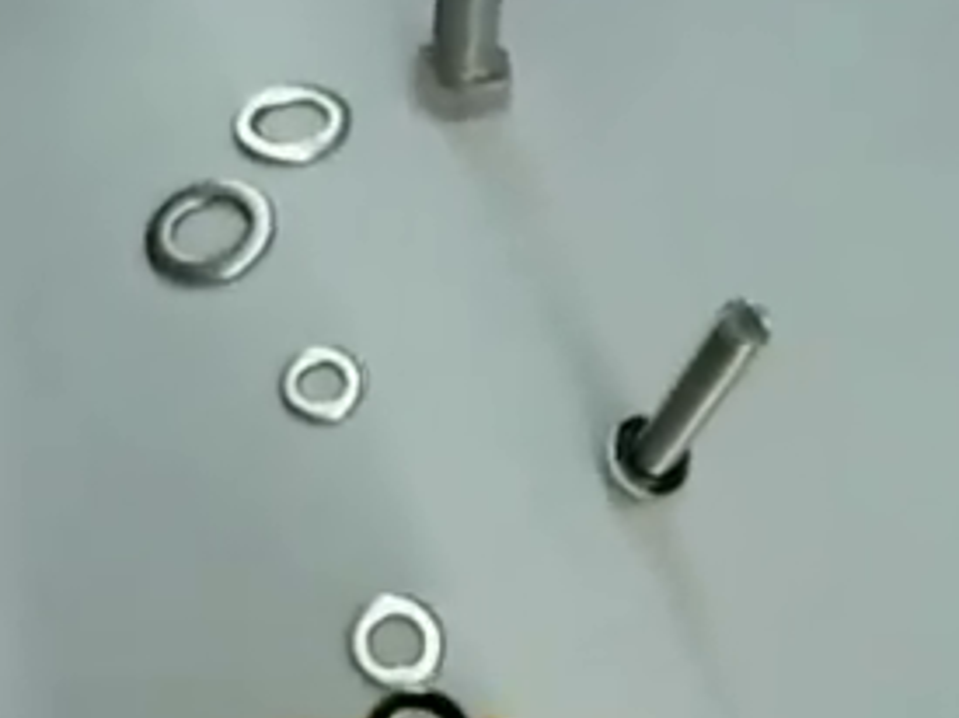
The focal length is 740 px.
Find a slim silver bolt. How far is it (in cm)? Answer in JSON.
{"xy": [653, 444], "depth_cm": 14.4}
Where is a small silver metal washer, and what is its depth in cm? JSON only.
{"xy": [399, 674], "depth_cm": 14.2}
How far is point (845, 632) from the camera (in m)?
0.141
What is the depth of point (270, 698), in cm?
14.0
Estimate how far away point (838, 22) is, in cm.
25.6
